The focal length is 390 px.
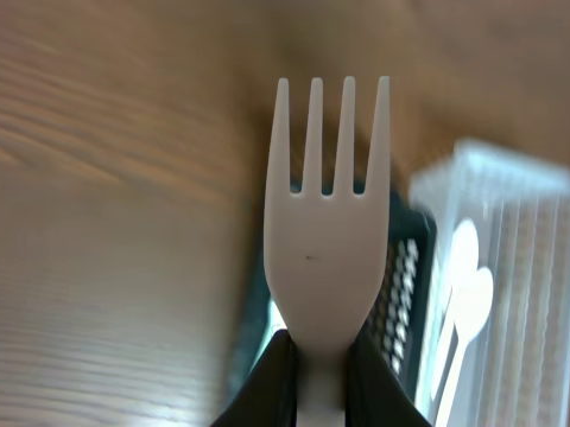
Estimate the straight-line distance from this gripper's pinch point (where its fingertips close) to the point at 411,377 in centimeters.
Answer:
21.6

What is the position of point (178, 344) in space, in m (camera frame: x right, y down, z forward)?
(-0.084, 0.104, 0.311)

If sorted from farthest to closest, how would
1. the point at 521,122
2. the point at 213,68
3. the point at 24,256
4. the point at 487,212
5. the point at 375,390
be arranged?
the point at 521,122
the point at 487,212
the point at 213,68
the point at 24,256
the point at 375,390

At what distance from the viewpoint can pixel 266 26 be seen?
0.349 m

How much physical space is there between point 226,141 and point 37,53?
0.154 m

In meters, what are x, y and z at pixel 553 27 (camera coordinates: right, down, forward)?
(0.314, -0.218, 0.426)

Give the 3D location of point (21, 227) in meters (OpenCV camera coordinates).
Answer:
(-0.192, 0.010, 0.294)

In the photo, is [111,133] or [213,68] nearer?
[111,133]

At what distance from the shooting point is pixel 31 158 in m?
0.298

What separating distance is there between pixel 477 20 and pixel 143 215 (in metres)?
0.395

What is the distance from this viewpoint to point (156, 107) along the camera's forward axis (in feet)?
1.054

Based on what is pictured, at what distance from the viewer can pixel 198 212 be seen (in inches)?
12.70

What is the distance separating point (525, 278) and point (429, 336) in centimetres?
13.5

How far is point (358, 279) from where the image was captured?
86 millimetres

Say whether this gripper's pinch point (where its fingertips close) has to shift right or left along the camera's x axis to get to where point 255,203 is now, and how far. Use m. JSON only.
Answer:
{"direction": "left", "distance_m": 0.030}

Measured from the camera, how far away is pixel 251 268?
329 millimetres

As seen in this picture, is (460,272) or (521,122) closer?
(460,272)

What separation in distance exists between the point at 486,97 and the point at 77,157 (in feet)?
1.291

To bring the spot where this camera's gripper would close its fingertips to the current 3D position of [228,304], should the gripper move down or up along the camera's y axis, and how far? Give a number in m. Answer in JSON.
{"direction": "down", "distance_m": 0.041}

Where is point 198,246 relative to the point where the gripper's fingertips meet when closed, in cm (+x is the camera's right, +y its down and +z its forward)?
(-7.5, -0.7, 22.6)

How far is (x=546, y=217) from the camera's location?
0.319 meters

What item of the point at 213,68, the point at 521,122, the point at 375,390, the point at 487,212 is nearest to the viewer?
the point at 375,390

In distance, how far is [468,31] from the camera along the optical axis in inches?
15.70

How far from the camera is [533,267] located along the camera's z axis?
1.085 feet

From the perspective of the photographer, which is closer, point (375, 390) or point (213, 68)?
point (375, 390)

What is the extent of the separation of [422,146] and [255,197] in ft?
0.572

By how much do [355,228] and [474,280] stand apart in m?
0.339
